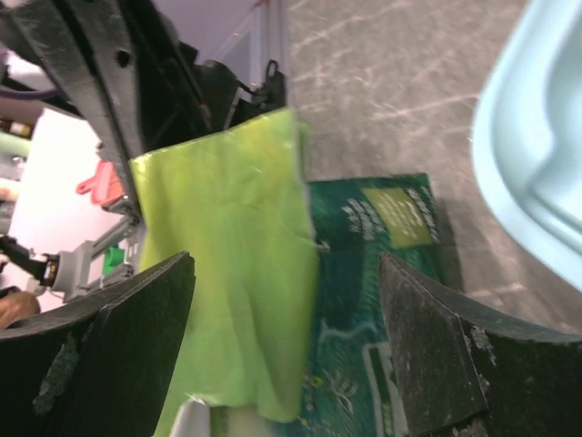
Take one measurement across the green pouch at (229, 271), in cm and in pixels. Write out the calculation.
True size: about 12.3 cm
Edge pixels: (217, 134), (242, 406)
Size in the image = sqrt((242 - 217)^2 + (406 - 134)^2) = 273 px
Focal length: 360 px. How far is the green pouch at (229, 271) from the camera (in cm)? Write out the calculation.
Depth = focal length * true size / size in the image = 360 * 12.3 / 273 = 16.2 cm
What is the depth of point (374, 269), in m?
0.203
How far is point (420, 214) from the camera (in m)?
0.234
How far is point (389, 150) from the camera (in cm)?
35.2
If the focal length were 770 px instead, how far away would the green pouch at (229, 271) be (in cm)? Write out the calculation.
Depth = focal length * true size / size in the image = 770 * 12.3 / 273 = 34.7 cm
